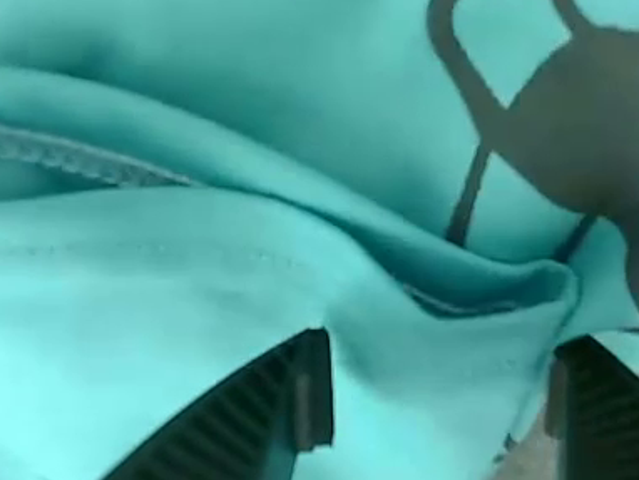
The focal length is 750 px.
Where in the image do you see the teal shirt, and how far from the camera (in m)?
[343,161], 0.120 m

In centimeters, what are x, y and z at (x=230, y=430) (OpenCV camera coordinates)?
(-1.2, 2.6, 10.6)

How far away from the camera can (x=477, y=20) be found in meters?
0.106

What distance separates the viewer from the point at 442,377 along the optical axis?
131mm

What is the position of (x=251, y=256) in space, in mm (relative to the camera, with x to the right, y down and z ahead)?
(-11, 3, 120)

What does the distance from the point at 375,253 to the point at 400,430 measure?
37 mm

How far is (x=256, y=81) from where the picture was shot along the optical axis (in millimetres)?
114

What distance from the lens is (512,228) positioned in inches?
4.82

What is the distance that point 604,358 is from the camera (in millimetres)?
122

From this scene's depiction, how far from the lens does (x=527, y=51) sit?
107 mm

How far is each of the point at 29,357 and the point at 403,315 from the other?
6.0cm

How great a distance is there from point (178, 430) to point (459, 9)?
0.071 metres

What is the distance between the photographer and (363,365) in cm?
13.2

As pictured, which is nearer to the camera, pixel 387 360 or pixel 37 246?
pixel 37 246

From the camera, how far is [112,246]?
0.112m

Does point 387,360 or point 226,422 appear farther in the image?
point 387,360
